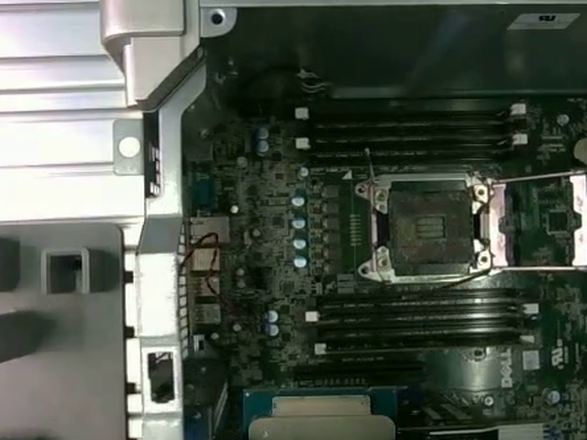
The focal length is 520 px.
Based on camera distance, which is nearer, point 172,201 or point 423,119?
point 172,201

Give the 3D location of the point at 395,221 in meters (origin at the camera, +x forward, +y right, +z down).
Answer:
(0.363, 0.071, 0.001)

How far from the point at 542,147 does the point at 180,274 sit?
0.29 m

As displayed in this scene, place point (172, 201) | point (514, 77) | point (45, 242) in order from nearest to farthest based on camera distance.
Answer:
1. point (172, 201)
2. point (514, 77)
3. point (45, 242)

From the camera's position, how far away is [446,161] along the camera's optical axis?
1.212ft

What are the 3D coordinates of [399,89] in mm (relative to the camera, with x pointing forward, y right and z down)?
(360, 72, -88)

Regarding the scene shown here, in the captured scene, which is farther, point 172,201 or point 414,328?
point 414,328

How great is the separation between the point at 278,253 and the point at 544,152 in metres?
0.20

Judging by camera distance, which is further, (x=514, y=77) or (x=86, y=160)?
(x=86, y=160)

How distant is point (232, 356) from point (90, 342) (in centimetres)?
10.1

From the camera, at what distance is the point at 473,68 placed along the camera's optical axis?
0.32 meters

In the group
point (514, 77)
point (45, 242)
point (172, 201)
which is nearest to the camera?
point (172, 201)

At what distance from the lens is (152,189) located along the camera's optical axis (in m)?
0.23

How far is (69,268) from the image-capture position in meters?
0.35

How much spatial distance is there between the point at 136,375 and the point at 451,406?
21.6 cm

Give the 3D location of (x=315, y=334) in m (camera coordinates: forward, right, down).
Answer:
(0.341, 0.014, 0.076)

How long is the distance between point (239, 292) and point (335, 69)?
0.514 ft

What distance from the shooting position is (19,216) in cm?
37.2

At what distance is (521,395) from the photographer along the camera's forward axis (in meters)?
0.36

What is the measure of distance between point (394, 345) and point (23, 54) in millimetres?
338

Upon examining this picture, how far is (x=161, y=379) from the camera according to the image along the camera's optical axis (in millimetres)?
204

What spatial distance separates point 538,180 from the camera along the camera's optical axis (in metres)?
0.37

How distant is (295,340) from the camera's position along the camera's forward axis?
1.163ft
